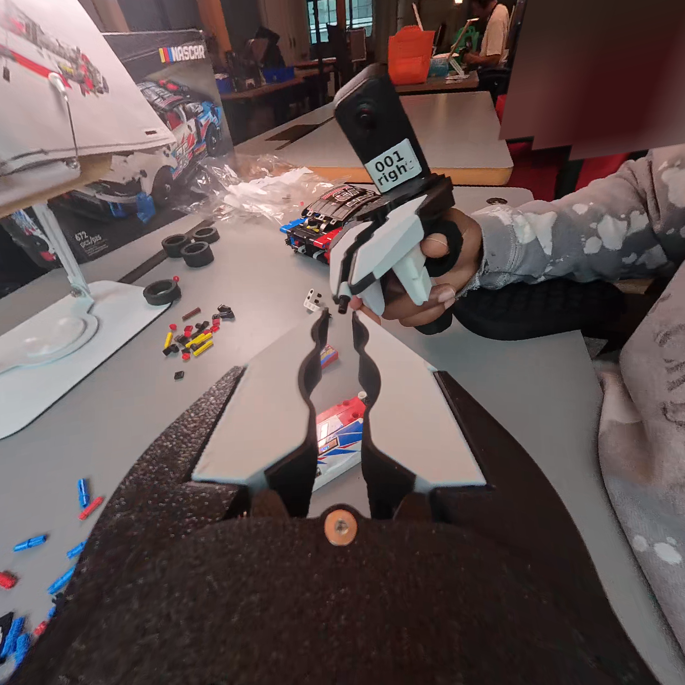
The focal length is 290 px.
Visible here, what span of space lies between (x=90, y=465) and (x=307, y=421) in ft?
0.86

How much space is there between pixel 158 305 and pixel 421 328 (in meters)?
0.34

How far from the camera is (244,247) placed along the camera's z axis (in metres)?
0.48

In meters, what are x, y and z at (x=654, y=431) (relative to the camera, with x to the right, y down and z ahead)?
(0.185, 0.053, 0.170)

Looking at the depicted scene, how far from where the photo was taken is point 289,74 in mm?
3123

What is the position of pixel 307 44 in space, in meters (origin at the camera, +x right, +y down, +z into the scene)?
(-0.516, -4.426, 4.262)

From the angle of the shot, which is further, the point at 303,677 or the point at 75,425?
the point at 75,425

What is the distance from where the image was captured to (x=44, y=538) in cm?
19.7

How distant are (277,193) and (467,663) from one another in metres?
0.64

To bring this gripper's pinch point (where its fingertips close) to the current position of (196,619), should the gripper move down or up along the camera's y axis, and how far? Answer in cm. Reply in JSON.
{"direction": "down", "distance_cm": 5.4}

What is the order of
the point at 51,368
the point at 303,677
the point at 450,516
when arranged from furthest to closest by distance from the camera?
the point at 51,368 → the point at 450,516 → the point at 303,677

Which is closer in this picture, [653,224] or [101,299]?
[653,224]

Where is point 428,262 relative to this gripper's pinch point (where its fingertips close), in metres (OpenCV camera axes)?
(0.060, -0.042, 0.049)

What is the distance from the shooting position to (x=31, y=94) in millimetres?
261

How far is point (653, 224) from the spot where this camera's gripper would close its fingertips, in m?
0.33

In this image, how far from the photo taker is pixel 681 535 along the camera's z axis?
147mm

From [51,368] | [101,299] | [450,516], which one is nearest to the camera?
[450,516]

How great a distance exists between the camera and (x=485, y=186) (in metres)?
0.60

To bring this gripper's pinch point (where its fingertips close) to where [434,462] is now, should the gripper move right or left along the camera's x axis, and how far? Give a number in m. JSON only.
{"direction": "right", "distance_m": 0.021}

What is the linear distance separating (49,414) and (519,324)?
462 millimetres

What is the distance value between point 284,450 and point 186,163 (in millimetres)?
690

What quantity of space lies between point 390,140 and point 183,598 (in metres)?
0.28

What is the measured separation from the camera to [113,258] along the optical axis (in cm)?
48.9

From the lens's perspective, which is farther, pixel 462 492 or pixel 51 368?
pixel 51 368

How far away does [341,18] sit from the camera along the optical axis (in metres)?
4.36

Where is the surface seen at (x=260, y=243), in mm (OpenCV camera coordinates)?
(-138, -168, 487)

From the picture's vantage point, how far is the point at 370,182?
2.098 ft
